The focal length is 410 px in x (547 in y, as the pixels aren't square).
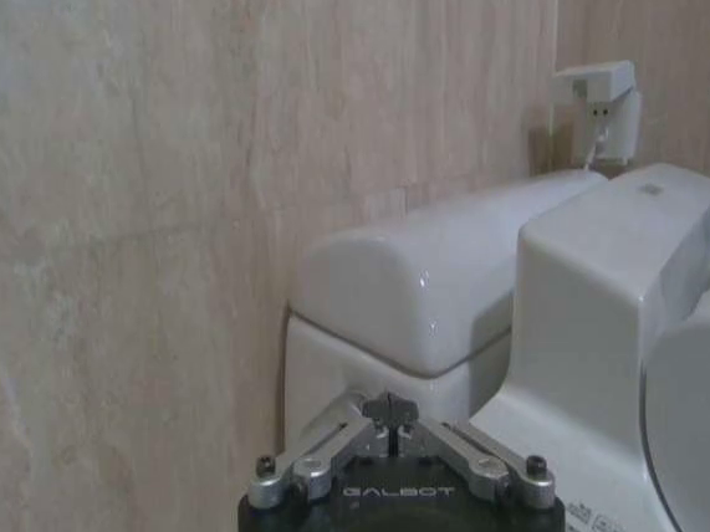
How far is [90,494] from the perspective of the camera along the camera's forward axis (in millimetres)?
283

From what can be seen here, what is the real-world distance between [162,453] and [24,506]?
0.081 metres

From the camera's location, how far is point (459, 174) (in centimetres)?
58.3

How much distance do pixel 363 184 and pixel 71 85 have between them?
0.263m

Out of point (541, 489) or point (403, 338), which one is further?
point (403, 338)

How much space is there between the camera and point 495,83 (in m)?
0.638

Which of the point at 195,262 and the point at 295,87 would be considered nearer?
the point at 195,262

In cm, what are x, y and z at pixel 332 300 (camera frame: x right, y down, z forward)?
(-1.7, 2.0, 31.0)

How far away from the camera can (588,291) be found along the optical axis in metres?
0.199

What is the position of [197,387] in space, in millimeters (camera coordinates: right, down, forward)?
(-127, 74, 330)

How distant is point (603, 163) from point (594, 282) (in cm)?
65.6

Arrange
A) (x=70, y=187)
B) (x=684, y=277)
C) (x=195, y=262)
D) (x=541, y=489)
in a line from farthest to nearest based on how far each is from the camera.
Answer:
(x=195, y=262) → (x=70, y=187) → (x=684, y=277) → (x=541, y=489)

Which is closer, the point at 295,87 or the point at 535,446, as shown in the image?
the point at 535,446

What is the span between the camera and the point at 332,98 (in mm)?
408

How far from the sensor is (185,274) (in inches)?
12.55

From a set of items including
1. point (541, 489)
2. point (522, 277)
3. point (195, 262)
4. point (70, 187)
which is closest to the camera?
point (541, 489)

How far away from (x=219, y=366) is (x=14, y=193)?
160mm

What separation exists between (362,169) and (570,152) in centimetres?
57.4

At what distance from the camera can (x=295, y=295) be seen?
1.144ft

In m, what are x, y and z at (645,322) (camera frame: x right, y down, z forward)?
(0.138, 0.020, 0.184)

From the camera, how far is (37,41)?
0.825ft

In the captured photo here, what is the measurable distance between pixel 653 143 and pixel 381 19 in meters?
0.565

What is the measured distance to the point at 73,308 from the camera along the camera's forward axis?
10.65 inches
